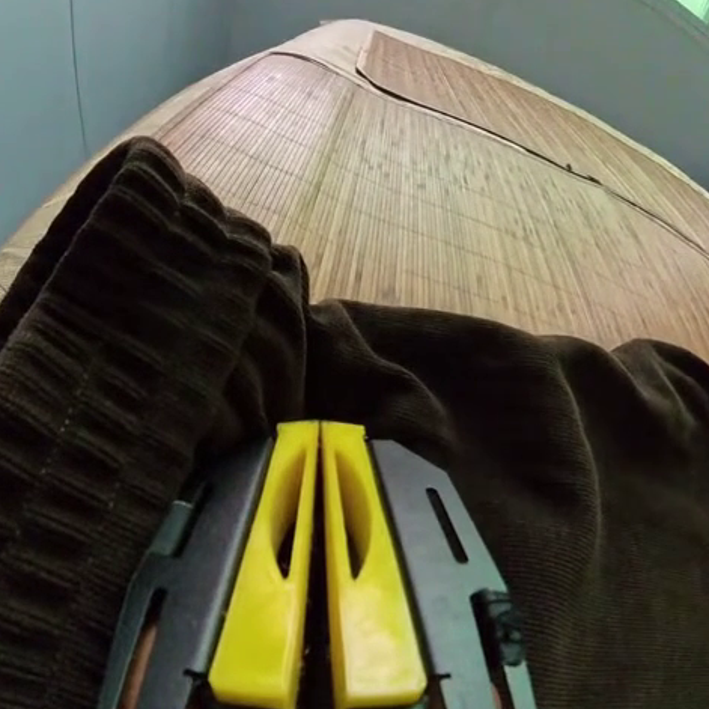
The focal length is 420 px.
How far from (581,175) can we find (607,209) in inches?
4.71

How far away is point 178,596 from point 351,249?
0.975 feet

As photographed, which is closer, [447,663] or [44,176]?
[447,663]

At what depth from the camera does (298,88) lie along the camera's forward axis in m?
0.511

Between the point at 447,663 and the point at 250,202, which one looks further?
the point at 250,202

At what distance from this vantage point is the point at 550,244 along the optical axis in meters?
0.452

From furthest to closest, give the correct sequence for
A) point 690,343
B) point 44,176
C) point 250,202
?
point 44,176, point 690,343, point 250,202

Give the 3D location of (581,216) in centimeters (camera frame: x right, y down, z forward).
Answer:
(31.9, -20.5, 55.0)

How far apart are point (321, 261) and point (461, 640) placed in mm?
274

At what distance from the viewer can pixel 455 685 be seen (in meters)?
0.054

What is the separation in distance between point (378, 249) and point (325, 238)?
0.046 meters

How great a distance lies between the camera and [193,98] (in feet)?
1.316

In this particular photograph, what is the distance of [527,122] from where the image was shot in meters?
0.838

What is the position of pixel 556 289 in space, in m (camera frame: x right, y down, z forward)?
(0.196, -0.069, 0.395)

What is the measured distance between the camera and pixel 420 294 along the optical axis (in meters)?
0.325

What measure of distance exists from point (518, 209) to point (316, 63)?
1.315ft

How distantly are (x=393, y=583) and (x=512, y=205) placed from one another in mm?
503

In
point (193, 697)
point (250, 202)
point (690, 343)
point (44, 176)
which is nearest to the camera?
point (193, 697)

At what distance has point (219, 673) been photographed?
5.2cm

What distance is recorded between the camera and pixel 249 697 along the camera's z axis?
1.97 inches

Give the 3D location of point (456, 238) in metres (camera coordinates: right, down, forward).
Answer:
(0.096, -0.110, 0.392)

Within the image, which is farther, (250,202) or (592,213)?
(592,213)

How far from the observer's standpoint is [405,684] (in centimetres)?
5.5
